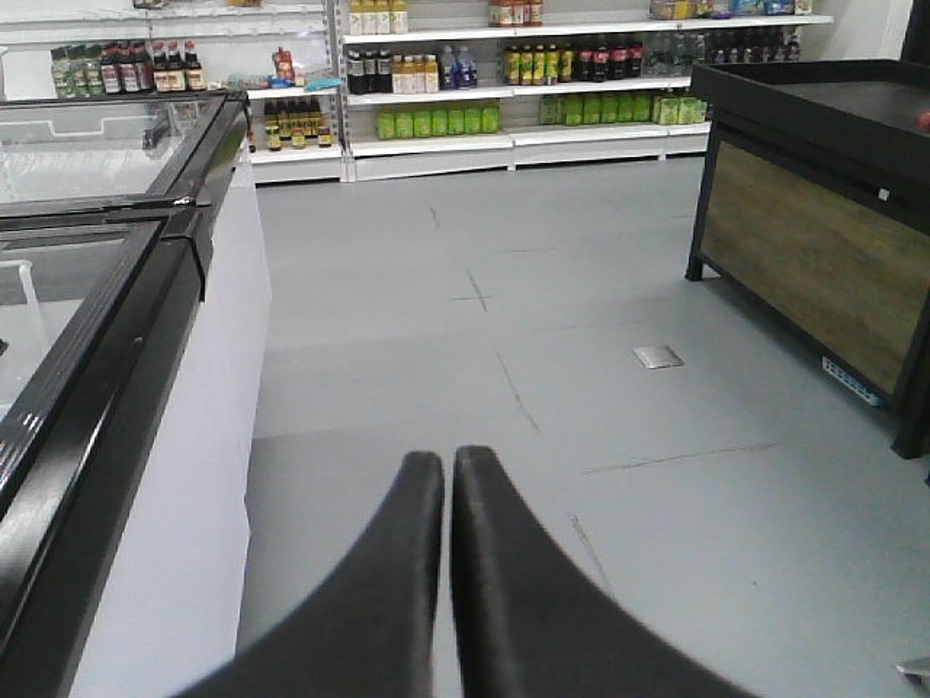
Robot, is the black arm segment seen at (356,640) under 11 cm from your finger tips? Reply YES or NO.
YES
